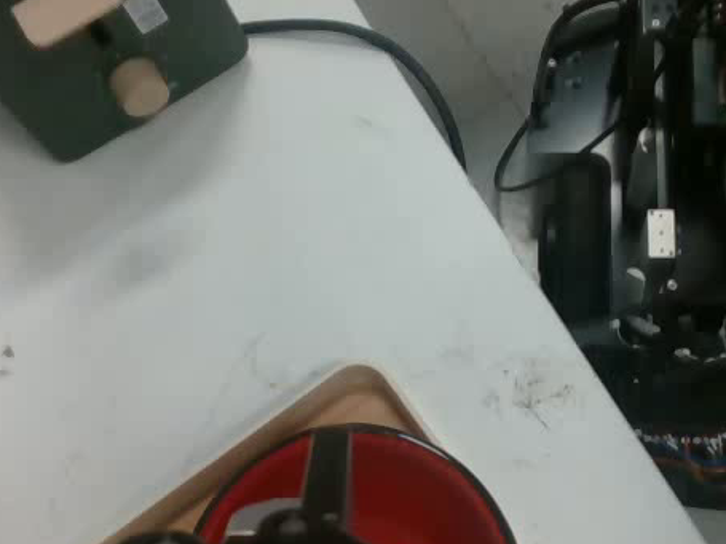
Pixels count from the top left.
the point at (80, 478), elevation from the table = 0.000 metres
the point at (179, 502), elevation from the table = 0.017 metres
